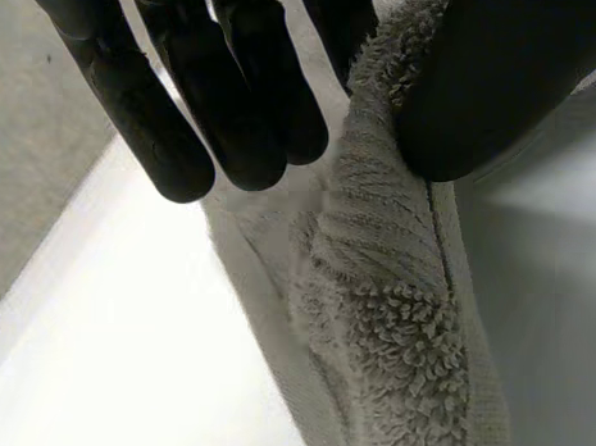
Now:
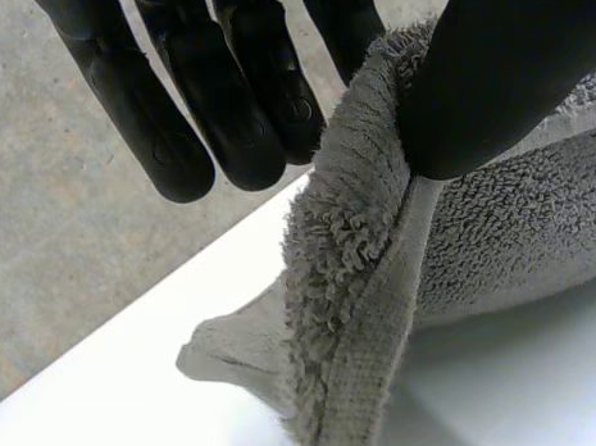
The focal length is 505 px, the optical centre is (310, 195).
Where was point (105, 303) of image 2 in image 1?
[38, 214]
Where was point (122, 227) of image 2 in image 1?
[22, 129]
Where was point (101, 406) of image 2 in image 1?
[65, 287]
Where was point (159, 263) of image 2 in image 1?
[79, 156]
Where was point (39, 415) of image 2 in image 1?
[10, 330]
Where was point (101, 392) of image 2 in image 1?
[61, 278]
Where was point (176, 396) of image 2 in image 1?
[130, 236]
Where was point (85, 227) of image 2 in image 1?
out of view
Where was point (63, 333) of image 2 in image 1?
[7, 258]
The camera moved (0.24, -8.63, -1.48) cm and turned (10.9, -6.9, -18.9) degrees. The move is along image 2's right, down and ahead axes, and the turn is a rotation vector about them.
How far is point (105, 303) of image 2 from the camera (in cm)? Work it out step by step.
Same point in image 1: (38, 214)
Lens distortion: small
Without the rotation = (38, 214) rotated by (-10.9, 6.9, 18.9) degrees = (102, 230)
Disparity in y = 230 - 303 = -73 px
Pixels from centre = 230 - 195 = 35 px
Depth = (focal length * move down - pixels from centre * move ahead) / disparity = (505 * (-8.63) - 35 * (-1.48)) / (-73) = (-4358.15 - (-51.8)) / (-73) = -4306.35 / (-73) = 59.0 cm
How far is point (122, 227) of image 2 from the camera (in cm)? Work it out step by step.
Same point in image 1: (22, 129)
Lens distortion: small
Without the rotation = (22, 129) rotated by (-10.9, 6.9, 18.9) degrees = (120, 151)
Disparity in y = 151 - 227 = -76 px
Pixels from centre = 151 - 195 = -44 px
Depth = (focal length * move down - pixels from centre * move ahead) / disparity = (505 * (-8.63) - (-44) * (-1.48)) / (-76) = (-4358.15 - 65.12) / (-76) = -4423.27 / (-76) = 58.2 cm
